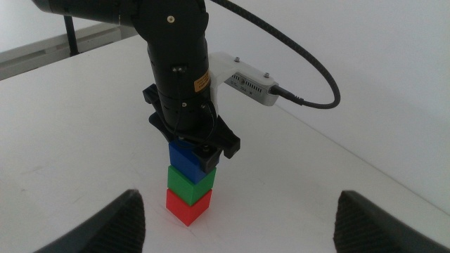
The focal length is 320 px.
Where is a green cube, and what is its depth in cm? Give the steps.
Location: (190, 192)
Edge pixels: (167, 184), (211, 187)
Size in pixels = √((211 − 167)² + (187 − 184)²) = 44 px
Real size ≈ 6.6 cm
Distance from the camera = focal length × real size / size in pixels = 320 × 6.6 / 44 = 48.0 cm
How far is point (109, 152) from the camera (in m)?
0.58
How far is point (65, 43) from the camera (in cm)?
85.5
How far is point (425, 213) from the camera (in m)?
0.60
